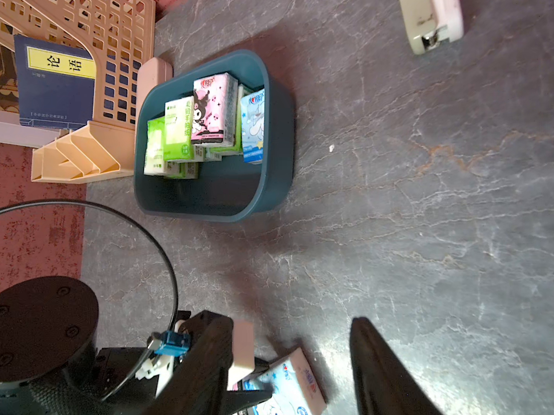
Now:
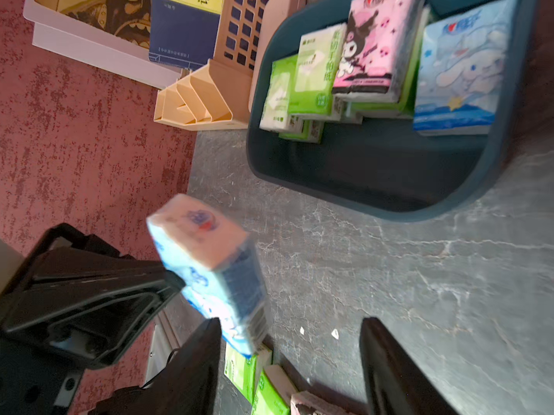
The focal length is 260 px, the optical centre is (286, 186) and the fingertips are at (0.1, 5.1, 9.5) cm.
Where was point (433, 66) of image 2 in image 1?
[247, 123]
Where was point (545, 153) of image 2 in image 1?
[309, 166]
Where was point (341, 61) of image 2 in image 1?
[193, 122]
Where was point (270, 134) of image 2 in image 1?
[155, 178]
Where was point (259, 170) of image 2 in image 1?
[151, 209]
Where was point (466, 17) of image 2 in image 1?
[258, 94]
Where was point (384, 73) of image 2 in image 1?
[218, 130]
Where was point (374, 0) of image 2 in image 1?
[205, 83]
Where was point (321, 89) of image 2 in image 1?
[183, 141]
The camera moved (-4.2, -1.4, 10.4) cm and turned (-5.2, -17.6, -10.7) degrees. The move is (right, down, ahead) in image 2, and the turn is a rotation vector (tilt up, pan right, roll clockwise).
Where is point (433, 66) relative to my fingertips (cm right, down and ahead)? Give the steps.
In image 1: (247, 123)
Lens distortion: small
Corrected for the turn = (247, 123) rotated by (5.2, 17.6, 10.7) degrees = (342, 98)
Shift in x = 342 - 433 = -91 px
Pixels from centre = 342 - 286 = 56 px
Depth = (focal length * move right - pixels from centre * move ahead) / shift = (260 * (-4.2) - 56 * 10.4) / (-91) = (-1092 - 582.4) / (-91) = -1674.4 / (-91) = 18.4 cm
Right of the camera ~ 10.5 cm
Down from the camera ~ -7.9 cm
Offset = (right, down, depth) - fingertips = (10.5, -7.9, 18.4) - (0.1, 5.1, 9.5) = (10.4, -13.0, 8.9) cm
Between the fingers? no
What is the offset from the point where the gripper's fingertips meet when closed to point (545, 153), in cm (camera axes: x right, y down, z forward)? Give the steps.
In image 1: (309, 166)
Lens distortion: small
Corrected for the turn = (309, 166) rotated by (5.2, 17.6, 10.7) degrees = (401, 152)
Shift in x = 401 - 545 = -144 px
Pixels from centre = 401 - 286 = 115 px
Depth = (focal length * move right - pixels from centre * move ahead) / shift = (260 * (-4.2) - 115 * 10.4) / (-144) = (-1092 - 1196) / (-144) = -2288 / (-144) = 15.9 cm
Right of the camera ~ 16.0 cm
Down from the camera ~ -1.9 cm
Offset = (right, down, depth) - fingertips = (16.0, -1.9, 15.9) - (0.1, 5.1, 9.5) = (15.9, -7.0, 6.4) cm
Between the fingers? no
